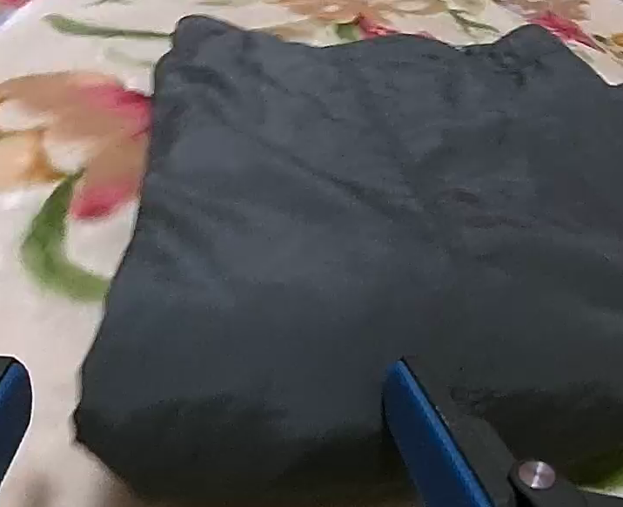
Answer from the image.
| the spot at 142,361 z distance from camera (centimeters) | 10.9 |
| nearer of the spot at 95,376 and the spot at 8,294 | spot at 95,376 |
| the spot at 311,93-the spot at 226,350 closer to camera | spot at 226,350 |
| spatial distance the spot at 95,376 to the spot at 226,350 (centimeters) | 2.9 |
